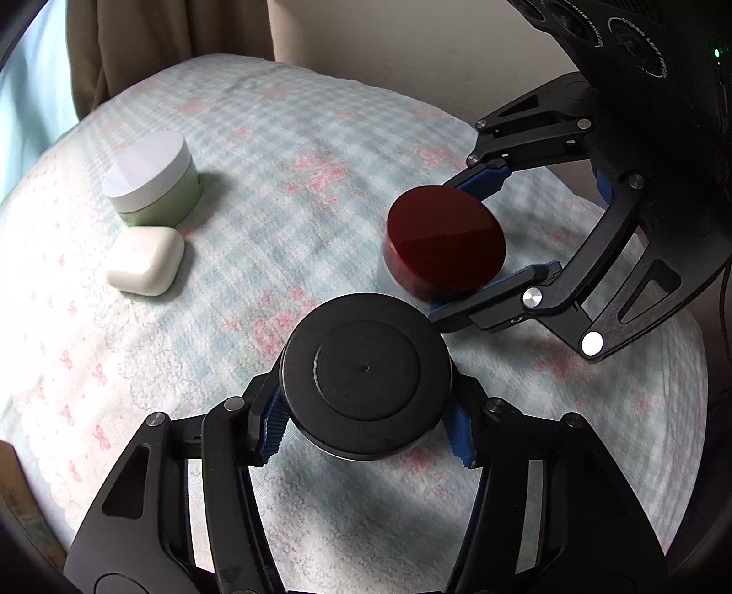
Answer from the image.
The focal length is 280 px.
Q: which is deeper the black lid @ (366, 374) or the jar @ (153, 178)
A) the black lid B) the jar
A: B) the jar
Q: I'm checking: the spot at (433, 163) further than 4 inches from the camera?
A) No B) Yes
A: B) Yes
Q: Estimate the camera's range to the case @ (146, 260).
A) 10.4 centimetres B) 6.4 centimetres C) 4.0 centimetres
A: A) 10.4 centimetres
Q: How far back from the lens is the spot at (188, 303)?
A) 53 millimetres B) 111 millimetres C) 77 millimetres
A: B) 111 millimetres
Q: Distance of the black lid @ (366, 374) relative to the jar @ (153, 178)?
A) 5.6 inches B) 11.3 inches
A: A) 5.6 inches
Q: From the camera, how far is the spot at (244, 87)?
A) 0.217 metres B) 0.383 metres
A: A) 0.217 metres
